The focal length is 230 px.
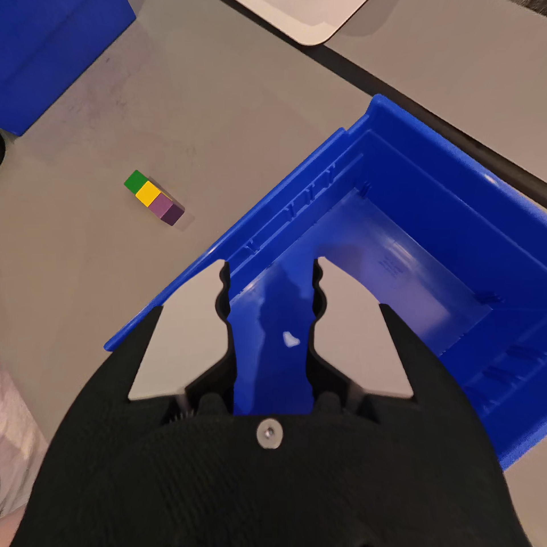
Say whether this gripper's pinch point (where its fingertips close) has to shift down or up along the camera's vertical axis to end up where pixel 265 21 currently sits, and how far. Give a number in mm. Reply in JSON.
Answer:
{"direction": "up", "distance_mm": 341}

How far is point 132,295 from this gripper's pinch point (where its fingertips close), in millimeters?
233

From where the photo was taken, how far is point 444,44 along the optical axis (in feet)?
0.883

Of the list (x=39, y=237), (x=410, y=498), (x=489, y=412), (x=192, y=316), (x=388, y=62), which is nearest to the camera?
(x=410, y=498)

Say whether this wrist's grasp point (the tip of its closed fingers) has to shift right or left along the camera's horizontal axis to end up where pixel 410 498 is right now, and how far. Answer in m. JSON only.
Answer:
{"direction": "right", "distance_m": 0.026}

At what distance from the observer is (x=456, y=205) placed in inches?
6.88

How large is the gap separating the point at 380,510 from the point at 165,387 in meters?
0.055

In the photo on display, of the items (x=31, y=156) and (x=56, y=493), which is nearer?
(x=56, y=493)

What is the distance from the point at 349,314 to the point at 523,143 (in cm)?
31.5

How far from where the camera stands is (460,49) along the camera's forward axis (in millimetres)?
265

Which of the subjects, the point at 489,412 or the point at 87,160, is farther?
the point at 87,160

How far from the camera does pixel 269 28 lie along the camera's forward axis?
1.031 feet

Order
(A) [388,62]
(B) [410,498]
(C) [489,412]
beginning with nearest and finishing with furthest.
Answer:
(B) [410,498], (C) [489,412], (A) [388,62]

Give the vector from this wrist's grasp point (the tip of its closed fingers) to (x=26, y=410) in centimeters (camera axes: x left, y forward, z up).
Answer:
(31.8, 15.2, -18.3)

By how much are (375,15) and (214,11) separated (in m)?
0.227

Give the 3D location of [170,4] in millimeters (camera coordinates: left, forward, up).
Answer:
(157, 350, 409)

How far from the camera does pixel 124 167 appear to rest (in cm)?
32.2

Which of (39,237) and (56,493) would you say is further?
(39,237)

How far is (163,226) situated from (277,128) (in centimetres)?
19.3

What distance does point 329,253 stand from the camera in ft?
0.839

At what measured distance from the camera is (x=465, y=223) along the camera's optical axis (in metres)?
0.180

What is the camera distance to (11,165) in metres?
0.360

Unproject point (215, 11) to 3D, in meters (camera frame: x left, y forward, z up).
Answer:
(0.084, 0.334, 0.381)

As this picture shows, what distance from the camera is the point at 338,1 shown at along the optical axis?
0.974 ft

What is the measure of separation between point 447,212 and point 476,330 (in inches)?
4.62

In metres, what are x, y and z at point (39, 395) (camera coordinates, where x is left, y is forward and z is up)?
(0.300, 0.295, -0.157)

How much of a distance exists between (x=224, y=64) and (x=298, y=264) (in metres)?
0.302
